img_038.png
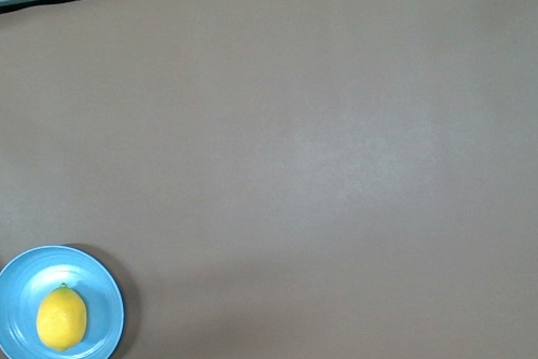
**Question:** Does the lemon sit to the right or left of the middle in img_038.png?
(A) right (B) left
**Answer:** (B) left

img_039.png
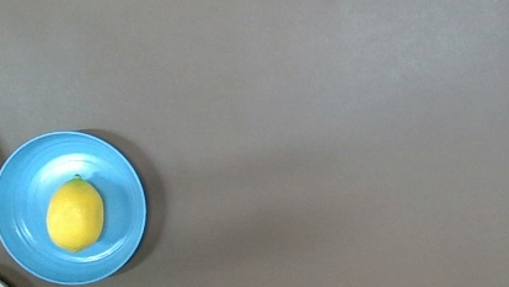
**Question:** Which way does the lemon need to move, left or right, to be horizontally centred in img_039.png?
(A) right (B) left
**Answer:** (A) right

